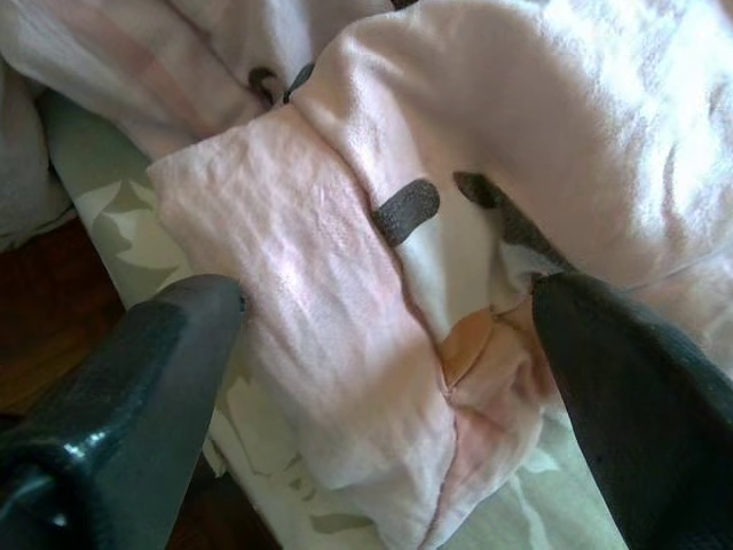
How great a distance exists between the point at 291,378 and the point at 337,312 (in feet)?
0.060

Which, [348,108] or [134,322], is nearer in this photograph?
[134,322]

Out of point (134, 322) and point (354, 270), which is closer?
point (134, 322)

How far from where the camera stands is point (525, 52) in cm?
9.6

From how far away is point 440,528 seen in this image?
12.6 centimetres

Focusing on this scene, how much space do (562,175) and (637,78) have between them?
0.076 feet

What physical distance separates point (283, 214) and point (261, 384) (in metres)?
0.041

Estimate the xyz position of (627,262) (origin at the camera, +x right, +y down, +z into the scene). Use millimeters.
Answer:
(58, -2, 97)

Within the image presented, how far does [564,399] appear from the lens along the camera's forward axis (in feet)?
0.304

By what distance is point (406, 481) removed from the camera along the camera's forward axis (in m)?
0.115

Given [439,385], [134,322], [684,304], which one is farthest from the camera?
[439,385]

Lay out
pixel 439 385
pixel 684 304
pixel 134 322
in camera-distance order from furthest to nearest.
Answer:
pixel 439 385 → pixel 684 304 → pixel 134 322

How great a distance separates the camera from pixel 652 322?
72 mm

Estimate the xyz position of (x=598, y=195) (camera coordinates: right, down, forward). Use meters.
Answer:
(0.051, -0.016, 0.096)

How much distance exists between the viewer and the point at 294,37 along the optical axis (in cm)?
13.3

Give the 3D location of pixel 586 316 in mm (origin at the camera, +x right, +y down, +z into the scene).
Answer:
(42, 8, 82)

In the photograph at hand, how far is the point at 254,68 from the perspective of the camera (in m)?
0.137

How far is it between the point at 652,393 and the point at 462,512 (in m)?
0.080

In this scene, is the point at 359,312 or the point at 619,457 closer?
the point at 619,457

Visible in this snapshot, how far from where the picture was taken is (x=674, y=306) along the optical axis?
3.69 inches

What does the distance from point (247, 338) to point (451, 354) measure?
0.164 feet

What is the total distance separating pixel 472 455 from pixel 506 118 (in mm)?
85

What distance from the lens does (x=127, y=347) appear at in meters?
0.064
